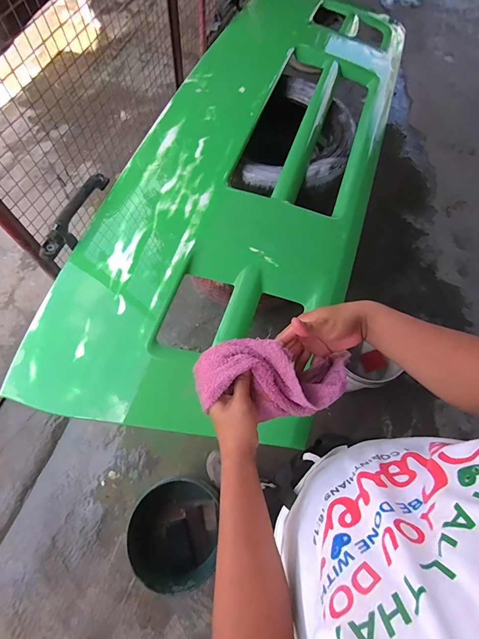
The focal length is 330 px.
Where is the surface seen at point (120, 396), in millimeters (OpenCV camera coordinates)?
(-398, 256, 1108)

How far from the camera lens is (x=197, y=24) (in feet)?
6.04

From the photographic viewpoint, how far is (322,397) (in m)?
0.45

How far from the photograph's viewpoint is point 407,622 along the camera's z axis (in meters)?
0.21

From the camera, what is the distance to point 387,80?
122.0cm

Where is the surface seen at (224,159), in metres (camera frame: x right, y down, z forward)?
(-0.041, -0.439, 0.912)

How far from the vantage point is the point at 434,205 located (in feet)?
6.40

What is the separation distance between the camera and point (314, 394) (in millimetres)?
455

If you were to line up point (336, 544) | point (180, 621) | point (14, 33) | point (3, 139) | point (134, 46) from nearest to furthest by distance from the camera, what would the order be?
point (336, 544), point (14, 33), point (3, 139), point (180, 621), point (134, 46)

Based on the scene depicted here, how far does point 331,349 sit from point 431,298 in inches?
57.98

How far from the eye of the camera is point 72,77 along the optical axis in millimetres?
1155

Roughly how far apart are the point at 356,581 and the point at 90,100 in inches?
63.07

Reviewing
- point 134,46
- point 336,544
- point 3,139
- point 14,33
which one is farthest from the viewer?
point 134,46

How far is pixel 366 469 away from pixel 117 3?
1791 millimetres

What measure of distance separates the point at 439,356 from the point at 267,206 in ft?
1.88

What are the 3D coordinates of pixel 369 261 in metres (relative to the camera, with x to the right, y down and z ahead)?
(0.690, -0.305, 1.760)

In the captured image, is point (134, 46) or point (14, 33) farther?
point (134, 46)

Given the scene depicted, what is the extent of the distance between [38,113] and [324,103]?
36.37 inches

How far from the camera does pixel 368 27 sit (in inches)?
58.34

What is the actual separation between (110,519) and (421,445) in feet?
4.03

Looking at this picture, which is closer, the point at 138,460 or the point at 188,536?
the point at 188,536

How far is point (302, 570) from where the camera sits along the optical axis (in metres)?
0.37

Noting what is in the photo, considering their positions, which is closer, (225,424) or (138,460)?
(225,424)
